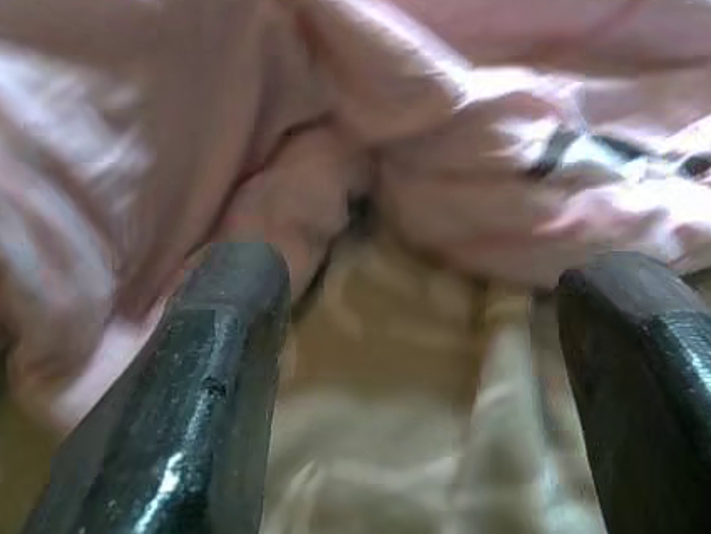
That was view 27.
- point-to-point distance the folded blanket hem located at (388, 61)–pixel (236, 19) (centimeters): 6.3
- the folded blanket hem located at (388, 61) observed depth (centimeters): 27.0
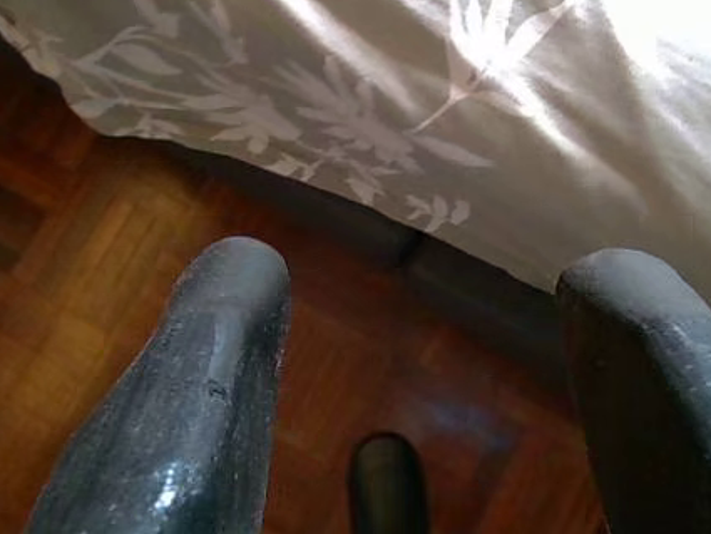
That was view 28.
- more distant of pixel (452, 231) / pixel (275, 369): pixel (452, 231)
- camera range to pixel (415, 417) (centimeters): 69.0
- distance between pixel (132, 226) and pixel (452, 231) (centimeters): 42.5
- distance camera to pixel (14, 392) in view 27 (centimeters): 28.3
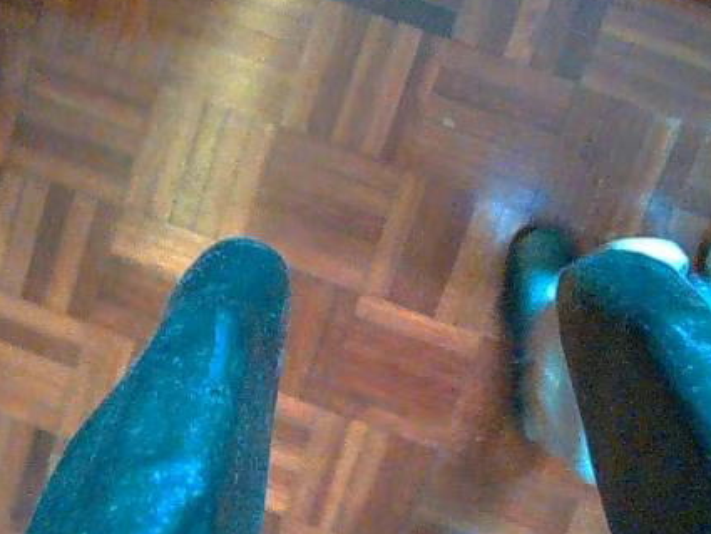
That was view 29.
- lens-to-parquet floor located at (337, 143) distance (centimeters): 64.8
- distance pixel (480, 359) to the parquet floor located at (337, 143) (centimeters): 25.3
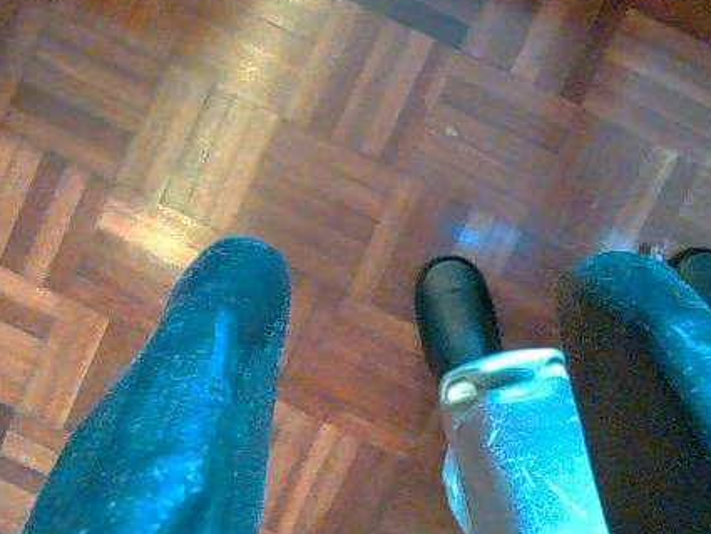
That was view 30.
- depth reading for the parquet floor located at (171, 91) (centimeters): 66.3
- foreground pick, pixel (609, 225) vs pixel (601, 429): pixel (601, 429)
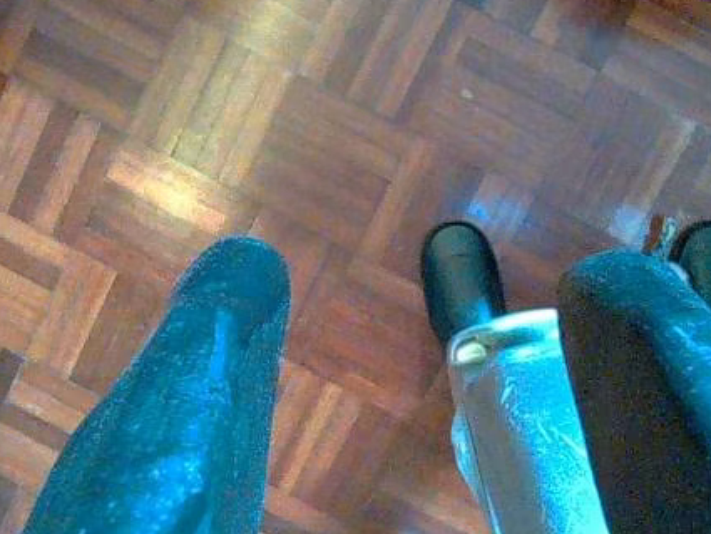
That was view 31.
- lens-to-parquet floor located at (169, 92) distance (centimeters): 65.9
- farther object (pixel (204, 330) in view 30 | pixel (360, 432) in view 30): pixel (360, 432) in view 30
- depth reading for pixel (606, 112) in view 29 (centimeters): 62.4
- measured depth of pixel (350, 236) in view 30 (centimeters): 66.4
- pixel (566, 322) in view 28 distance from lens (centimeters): 10.1
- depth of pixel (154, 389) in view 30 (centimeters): 6.2
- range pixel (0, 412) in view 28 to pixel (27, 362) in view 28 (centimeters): 5.6
